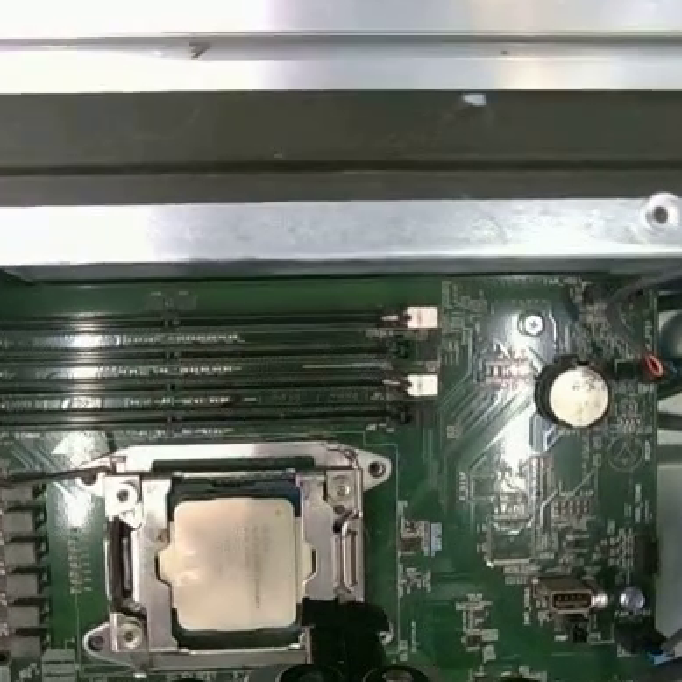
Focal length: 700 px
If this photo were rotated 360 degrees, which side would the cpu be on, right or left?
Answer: Left.
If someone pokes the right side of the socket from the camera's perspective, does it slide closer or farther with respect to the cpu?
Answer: Closer.
